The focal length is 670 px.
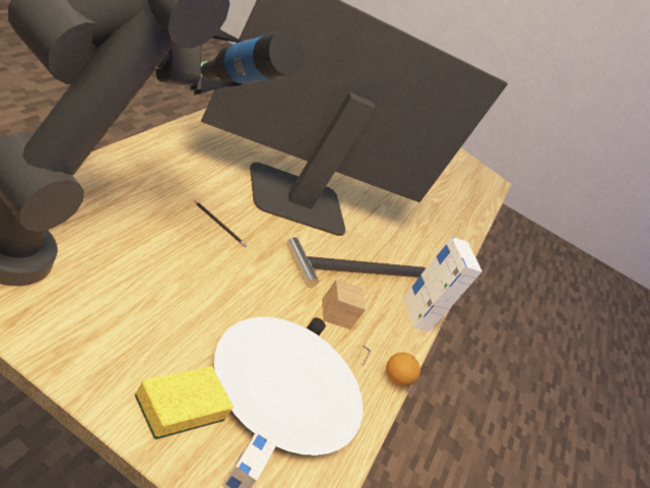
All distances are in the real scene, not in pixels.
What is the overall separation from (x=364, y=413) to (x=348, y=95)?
23.77 inches

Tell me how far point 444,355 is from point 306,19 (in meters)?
1.776

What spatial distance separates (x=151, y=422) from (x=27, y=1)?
54.3 cm

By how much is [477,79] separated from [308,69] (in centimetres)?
34.2

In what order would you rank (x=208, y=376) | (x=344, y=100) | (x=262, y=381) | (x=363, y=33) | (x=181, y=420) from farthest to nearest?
(x=344, y=100) → (x=363, y=33) → (x=262, y=381) → (x=208, y=376) → (x=181, y=420)

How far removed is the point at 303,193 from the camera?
1.419 meters

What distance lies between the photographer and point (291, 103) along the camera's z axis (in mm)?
1303

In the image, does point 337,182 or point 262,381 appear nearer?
point 262,381

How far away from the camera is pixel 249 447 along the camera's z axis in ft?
2.840

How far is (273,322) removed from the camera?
3.657 feet

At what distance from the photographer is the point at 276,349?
3.575 ft

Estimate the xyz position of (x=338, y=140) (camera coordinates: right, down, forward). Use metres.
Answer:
(0.028, -0.208, 1.344)

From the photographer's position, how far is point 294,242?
1.299 metres

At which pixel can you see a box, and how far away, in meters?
(441, 284), 1.282 meters

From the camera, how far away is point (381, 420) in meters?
1.094

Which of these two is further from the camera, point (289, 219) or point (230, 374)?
point (289, 219)

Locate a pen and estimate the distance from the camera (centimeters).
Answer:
[220,224], 125.9 centimeters

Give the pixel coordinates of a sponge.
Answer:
[183,402]

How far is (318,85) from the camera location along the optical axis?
1.286m

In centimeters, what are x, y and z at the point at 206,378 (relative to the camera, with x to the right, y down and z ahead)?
(-16.5, 18.8, 93.3)
